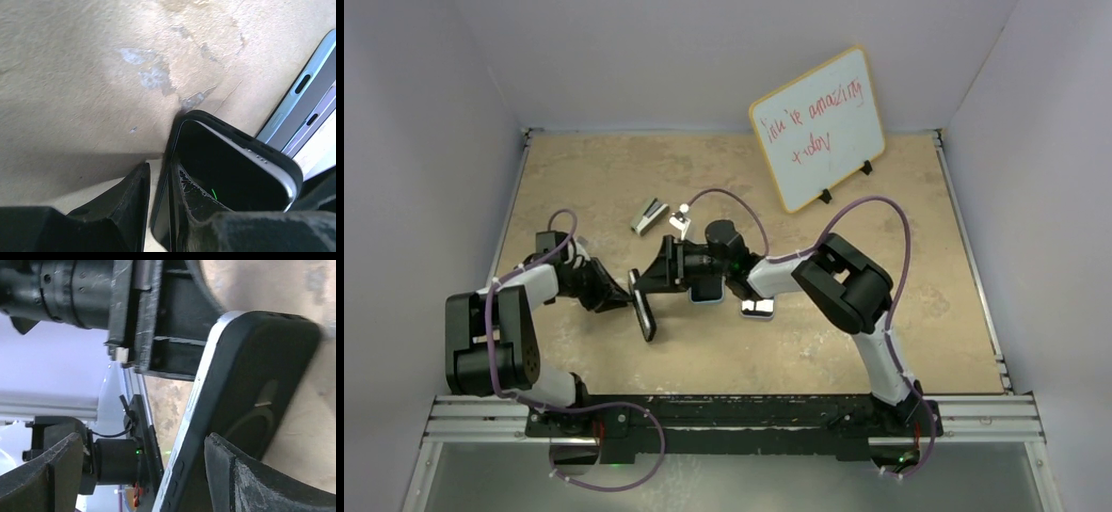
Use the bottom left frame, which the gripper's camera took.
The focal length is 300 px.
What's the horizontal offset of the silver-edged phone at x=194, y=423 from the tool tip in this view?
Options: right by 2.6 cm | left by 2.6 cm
right by 2.6 cm
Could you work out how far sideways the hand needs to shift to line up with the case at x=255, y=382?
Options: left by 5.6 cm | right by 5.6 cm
right by 5.6 cm
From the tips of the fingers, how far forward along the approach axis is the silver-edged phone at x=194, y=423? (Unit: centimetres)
0.7 cm
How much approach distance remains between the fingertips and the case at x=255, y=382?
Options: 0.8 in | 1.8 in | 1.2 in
0.8 in
